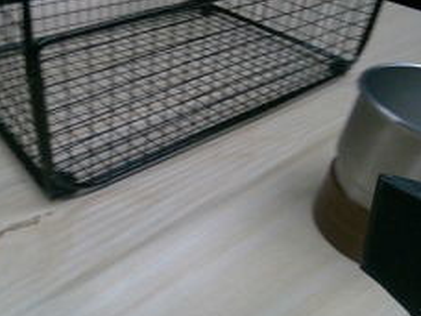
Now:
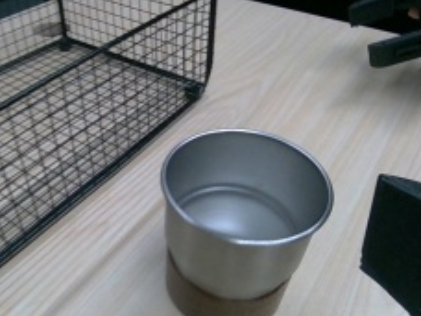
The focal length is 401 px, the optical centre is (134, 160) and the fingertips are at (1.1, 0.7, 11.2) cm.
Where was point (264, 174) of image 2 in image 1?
out of view
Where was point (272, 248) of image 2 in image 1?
out of view
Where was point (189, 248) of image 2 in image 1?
[378, 156]
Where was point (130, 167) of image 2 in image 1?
[272, 116]
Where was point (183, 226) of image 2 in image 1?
[381, 129]
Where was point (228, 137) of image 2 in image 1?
out of view
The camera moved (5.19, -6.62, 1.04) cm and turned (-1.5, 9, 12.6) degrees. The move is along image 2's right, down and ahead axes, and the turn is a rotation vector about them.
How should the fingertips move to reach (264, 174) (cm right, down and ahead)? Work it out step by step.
Match in image 1: out of view, so can't triangulate
Estimated depth: about 22.2 cm
Right of the camera = (x - centre x) * depth / focal length = (264 - 134) * 22.2 / 401 = 7.2 cm
Down from the camera = (y - centre y) * depth / focal length = (174 - 160) * 22.2 / 401 = 0.8 cm
Offset = (right, down, depth) - fingertips = (7.2, 0.8, 22.2) - (1.1, 0.7, 11.2) = (6.1, 0.1, 11.0) cm
Between the fingers? no
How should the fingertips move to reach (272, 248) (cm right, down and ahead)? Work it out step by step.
Match in image 1: out of view, so can't triangulate
Estimated depth: about 15.8 cm
Right of the camera = (x - centre x) * depth / focal length = (272 - 134) * 15.8 / 401 = 5.4 cm
Down from the camera = (y - centre y) * depth / focal length = (248 - 160) * 15.8 / 401 = 3.5 cm
Offset = (right, down, depth) - fingertips = (5.4, 3.5, 15.8) - (1.1, 0.7, 11.2) = (4.3, 2.8, 4.6) cm
Between the fingers? no
